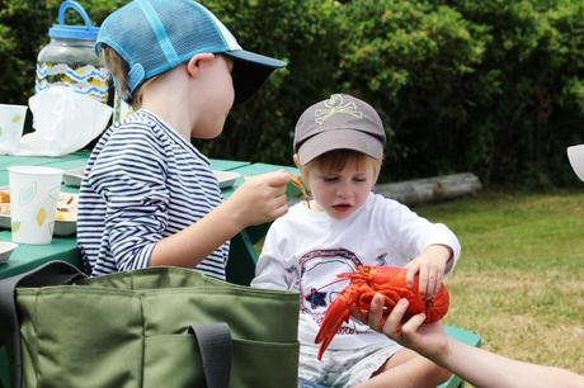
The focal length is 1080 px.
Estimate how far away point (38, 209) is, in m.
2.623
